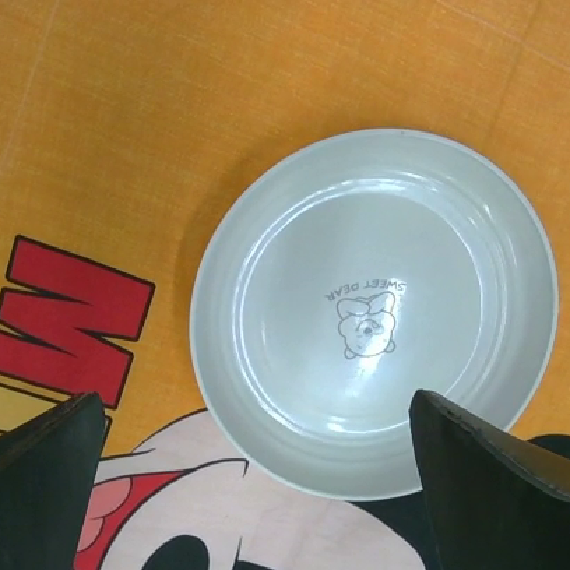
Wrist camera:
Prompt: Please report the left/right offset of the plate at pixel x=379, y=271 from the gripper. (Unit: inches)
Response: I'd say 2.7 inches right.

Prompt: Fingertips: closer than 5.1 inches to the orange placemat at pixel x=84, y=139?
Response: no

Prompt: What's the depth of the plate in this frame? (Unit: inches)
Response: About 11.8 inches.

